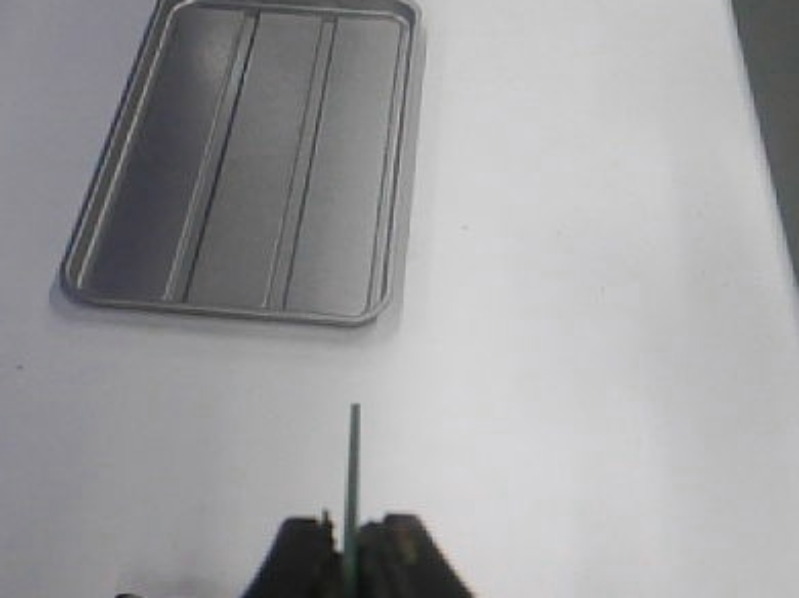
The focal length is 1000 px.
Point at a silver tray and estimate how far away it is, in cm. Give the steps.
Location: (250, 181)
Endpoints: (107, 140), (407, 163)
Size in pixels = √((407 − 107)² + (163 − 140)²) = 301 px
Actual size ≈ 14.8 cm
Depth = focal length × actual size / size in pixels = 1000 × 14.8 / 301 = 49.2 cm
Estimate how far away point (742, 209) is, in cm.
47.9
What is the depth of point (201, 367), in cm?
42.2
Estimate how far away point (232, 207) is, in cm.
47.5
